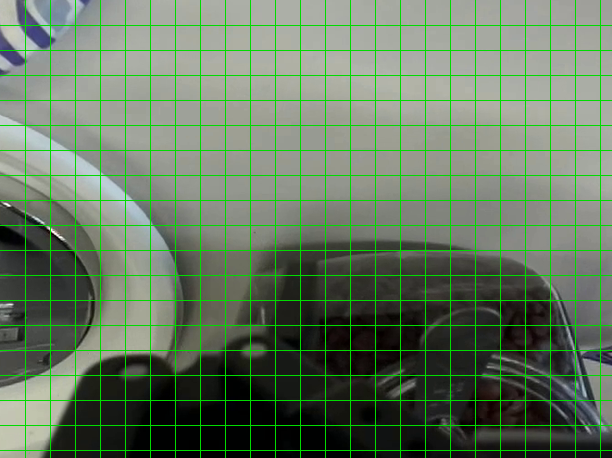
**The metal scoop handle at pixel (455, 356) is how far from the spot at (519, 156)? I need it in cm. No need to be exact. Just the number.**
13

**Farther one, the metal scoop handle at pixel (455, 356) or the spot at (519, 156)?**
spot at (519, 156)

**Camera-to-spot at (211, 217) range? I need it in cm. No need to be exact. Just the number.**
31

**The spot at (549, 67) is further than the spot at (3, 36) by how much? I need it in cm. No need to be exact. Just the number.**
7

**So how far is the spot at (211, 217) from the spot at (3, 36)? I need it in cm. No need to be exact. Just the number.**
12

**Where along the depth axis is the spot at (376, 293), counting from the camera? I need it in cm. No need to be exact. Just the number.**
27

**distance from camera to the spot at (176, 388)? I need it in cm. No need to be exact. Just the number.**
11

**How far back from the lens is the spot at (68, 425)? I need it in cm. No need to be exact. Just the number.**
10

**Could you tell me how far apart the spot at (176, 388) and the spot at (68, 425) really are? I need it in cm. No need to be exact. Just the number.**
2

